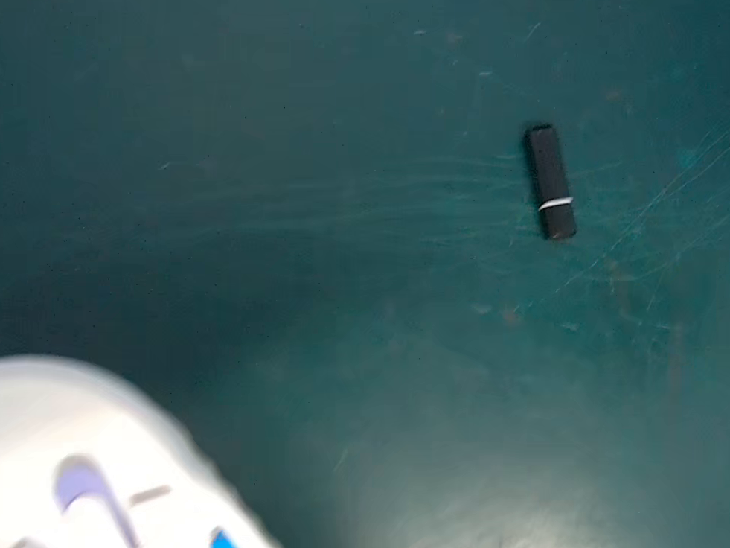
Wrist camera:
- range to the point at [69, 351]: 24.5 cm
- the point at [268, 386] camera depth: 24.5 cm
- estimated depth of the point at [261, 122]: 26.6 cm
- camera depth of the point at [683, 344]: 25.7 cm
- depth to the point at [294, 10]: 27.6 cm
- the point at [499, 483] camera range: 24.1 cm
